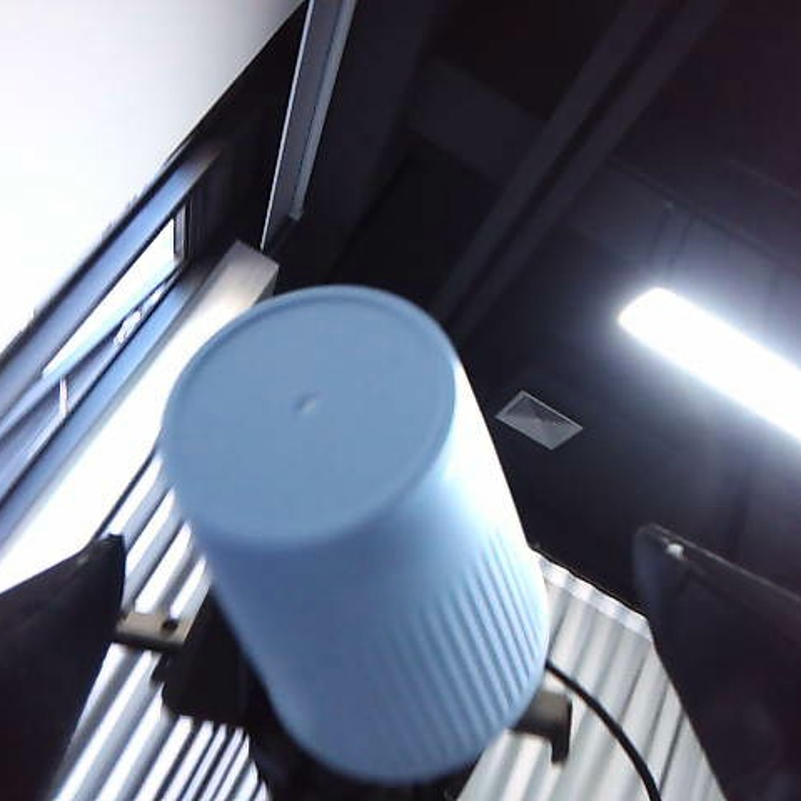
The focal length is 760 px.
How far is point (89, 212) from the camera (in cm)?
161.8
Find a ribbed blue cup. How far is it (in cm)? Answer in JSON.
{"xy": [332, 468], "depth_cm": 13.5}
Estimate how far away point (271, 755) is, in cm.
23.4
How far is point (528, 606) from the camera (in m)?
0.17
